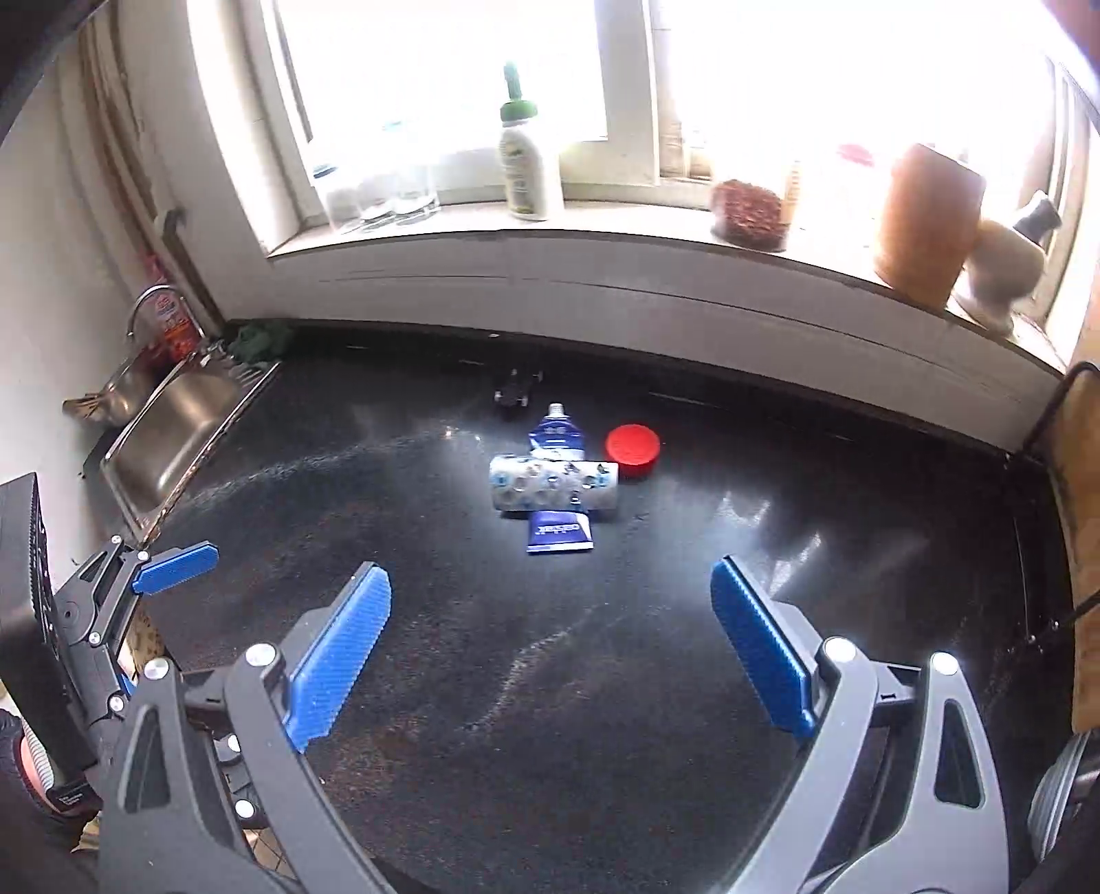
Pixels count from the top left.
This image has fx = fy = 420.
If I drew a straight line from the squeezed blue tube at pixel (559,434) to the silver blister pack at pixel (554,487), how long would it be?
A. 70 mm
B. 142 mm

A

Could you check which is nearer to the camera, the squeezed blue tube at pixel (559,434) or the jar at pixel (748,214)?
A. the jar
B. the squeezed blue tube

A

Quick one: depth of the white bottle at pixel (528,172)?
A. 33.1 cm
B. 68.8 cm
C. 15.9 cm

A

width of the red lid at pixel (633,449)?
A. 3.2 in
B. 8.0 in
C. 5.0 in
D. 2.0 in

D

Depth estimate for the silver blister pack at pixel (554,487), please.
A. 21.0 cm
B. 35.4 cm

B

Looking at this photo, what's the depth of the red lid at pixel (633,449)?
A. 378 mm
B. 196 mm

A

